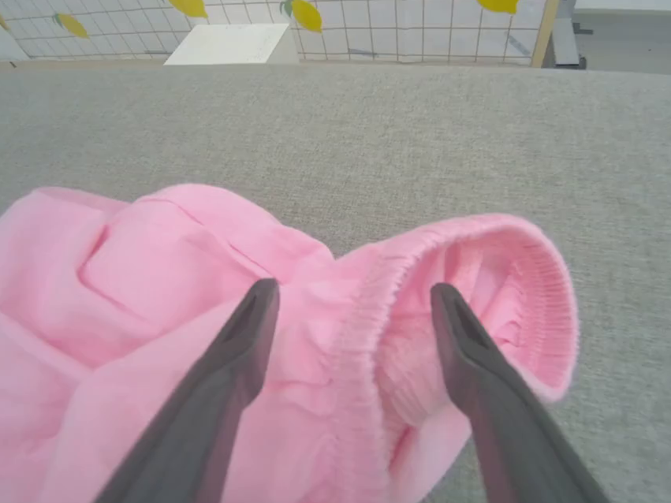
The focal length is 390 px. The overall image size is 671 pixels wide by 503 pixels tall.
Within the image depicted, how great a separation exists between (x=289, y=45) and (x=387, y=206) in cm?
66.1

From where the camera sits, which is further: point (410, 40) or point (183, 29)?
point (183, 29)

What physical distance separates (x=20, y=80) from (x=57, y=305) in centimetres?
31.6

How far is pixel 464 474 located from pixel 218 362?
93 millimetres

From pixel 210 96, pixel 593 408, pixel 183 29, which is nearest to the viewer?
pixel 593 408

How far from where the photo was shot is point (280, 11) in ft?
2.292

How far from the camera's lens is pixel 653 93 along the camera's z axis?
0.205 m

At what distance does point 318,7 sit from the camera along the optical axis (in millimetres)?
674

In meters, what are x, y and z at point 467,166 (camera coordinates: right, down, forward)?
(0.065, -0.042, 0.191)

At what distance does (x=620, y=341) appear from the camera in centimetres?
13.6

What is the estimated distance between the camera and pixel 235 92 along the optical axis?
257mm

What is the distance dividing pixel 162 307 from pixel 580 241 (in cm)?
16.6

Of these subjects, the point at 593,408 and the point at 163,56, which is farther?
the point at 163,56

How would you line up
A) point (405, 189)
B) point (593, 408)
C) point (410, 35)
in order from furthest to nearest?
point (410, 35), point (405, 189), point (593, 408)

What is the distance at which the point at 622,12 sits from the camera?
689mm

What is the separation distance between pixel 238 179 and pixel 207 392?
0.152 meters

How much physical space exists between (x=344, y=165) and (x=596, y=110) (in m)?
0.137

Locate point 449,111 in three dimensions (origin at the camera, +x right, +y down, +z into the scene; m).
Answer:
(0.064, -0.078, 0.217)

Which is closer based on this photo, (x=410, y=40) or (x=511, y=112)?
(x=511, y=112)

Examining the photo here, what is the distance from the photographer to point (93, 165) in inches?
9.18

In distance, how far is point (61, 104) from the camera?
0.287 meters

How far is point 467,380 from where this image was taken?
0.079 m

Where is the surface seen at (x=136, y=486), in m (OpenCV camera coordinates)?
(-0.028, 0.033, 0.054)
